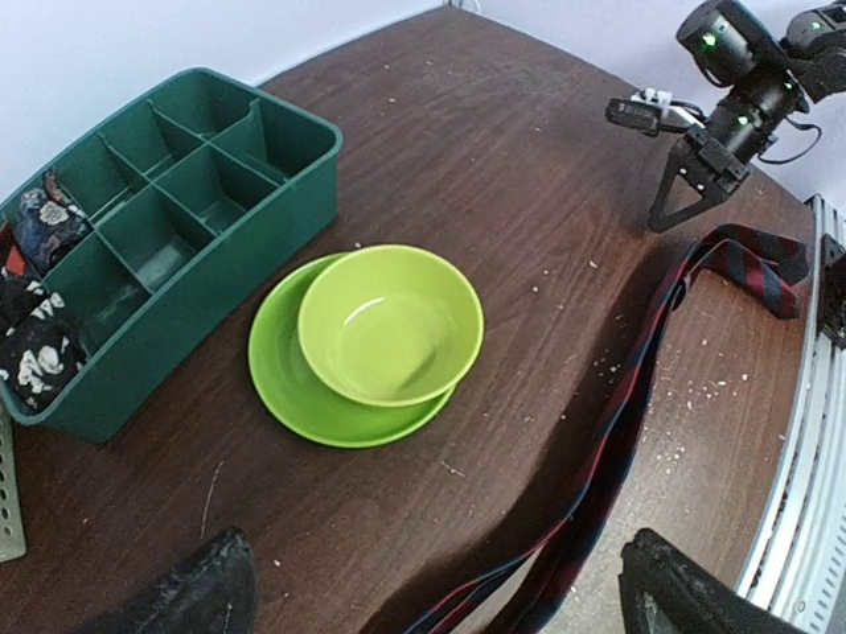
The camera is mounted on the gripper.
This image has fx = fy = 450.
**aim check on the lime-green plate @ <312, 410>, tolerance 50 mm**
No

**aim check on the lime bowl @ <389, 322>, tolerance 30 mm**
No

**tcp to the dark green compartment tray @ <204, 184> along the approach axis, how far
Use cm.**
29.9 cm more.

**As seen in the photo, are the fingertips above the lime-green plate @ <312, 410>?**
No.

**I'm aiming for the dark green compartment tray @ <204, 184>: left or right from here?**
Should be left.

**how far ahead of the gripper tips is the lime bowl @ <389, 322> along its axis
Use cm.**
22.4 cm in the pointing direction.

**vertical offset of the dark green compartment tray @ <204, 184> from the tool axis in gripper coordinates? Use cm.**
The gripper should go 6.3 cm up.

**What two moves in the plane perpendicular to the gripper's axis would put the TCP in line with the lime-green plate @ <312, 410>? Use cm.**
Go 8.3 cm left and 7.8 cm down.

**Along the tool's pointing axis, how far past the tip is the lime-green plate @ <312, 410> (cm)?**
About 17.2 cm, forward only.

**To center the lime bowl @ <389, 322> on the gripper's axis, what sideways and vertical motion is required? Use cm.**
It's 3.5 cm left and 3.7 cm down.

